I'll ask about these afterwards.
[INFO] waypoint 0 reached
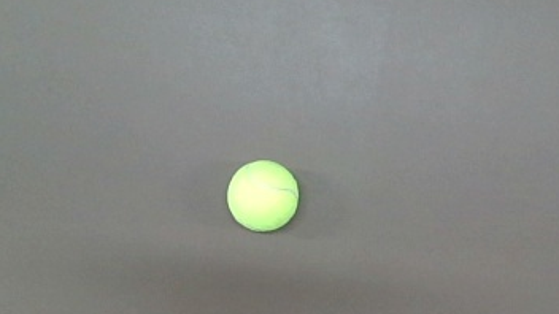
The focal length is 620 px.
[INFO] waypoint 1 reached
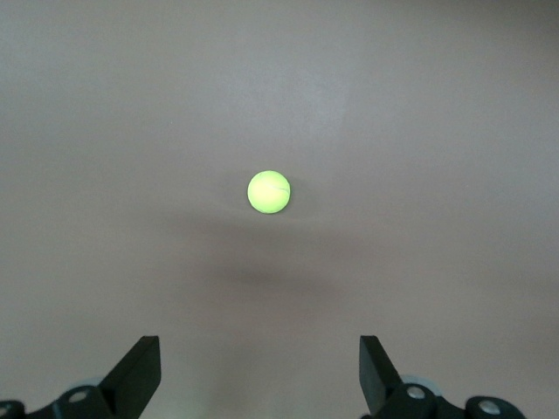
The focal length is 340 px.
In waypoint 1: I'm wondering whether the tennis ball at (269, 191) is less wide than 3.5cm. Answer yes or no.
no

